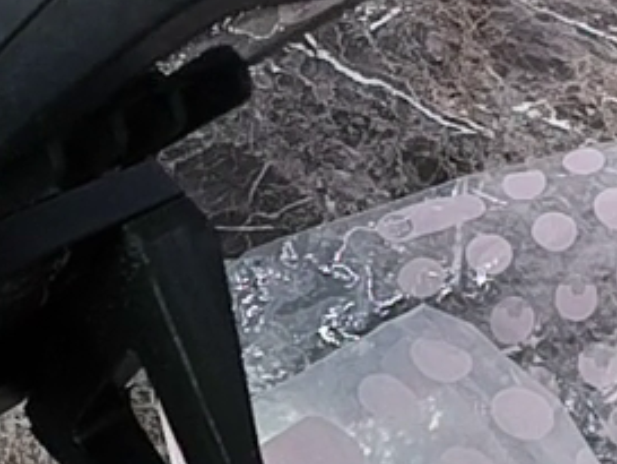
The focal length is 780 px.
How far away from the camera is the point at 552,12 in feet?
2.040

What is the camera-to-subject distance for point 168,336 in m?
0.122

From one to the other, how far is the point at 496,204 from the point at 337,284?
0.342 feet

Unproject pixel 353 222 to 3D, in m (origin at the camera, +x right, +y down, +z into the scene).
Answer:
(0.027, -0.006, 0.470)

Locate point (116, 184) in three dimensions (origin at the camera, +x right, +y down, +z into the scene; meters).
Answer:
(-0.032, -0.008, 0.126)

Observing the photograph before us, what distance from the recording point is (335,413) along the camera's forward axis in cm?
31.1

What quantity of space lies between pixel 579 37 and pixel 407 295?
1.018 feet

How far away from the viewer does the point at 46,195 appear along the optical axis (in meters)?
0.116

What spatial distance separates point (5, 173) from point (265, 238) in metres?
0.383

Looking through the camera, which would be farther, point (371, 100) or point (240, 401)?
point (371, 100)

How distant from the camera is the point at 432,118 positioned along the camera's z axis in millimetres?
550

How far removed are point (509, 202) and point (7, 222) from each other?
14.76 inches

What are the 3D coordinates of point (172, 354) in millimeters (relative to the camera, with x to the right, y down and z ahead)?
(-22, 20, 122)

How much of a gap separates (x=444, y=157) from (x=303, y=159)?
0.315 ft

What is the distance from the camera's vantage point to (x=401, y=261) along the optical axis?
0.438 metres

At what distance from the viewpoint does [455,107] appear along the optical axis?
21.86 inches

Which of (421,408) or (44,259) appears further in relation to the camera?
(421,408)

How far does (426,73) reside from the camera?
1.909 feet

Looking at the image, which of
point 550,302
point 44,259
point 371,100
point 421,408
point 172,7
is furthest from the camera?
point 371,100

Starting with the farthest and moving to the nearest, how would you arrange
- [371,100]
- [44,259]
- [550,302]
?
[371,100] > [550,302] > [44,259]

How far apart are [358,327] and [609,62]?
0.323 metres

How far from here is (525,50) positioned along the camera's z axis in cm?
59.2

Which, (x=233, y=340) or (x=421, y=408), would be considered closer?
(x=233, y=340)
